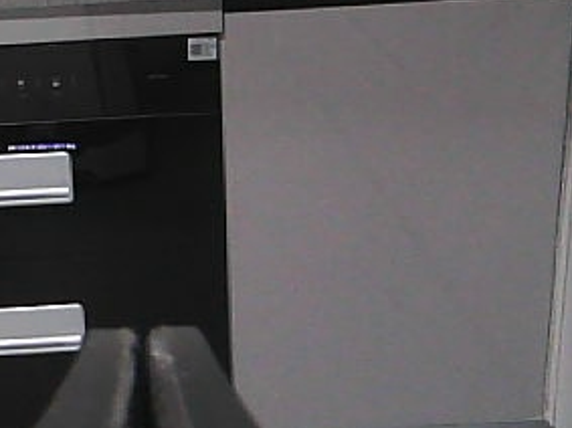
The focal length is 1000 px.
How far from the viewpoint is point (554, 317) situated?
4.878 feet

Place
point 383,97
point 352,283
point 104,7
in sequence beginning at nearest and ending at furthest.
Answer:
1. point 104,7
2. point 383,97
3. point 352,283

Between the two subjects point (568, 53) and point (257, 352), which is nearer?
point (568, 53)

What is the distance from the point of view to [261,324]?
4.715 ft

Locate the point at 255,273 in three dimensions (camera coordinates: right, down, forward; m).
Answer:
(-0.042, 0.083, 1.408)

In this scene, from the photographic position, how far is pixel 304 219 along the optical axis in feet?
4.544

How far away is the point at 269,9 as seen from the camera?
1.253 metres

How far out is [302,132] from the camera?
133.0 centimetres

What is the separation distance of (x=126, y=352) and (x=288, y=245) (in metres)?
1.285

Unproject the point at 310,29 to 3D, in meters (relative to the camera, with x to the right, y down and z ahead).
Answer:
(0.031, -0.232, 1.265)

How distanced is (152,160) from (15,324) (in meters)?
0.313

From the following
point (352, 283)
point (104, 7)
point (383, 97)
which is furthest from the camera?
point (352, 283)

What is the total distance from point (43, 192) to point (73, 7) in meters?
0.255

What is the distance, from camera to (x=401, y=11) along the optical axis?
4.205ft

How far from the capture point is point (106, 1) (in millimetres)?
1216

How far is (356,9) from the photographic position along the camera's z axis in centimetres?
126.8

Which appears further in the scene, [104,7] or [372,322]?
[372,322]

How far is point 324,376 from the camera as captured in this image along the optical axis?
4.877 feet

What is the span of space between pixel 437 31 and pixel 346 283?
37.0cm

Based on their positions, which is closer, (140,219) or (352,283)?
(140,219)

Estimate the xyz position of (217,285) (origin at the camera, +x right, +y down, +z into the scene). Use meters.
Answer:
(-0.095, 0.100, 1.408)

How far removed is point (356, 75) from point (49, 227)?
453 millimetres

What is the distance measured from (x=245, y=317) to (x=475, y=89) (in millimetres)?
439
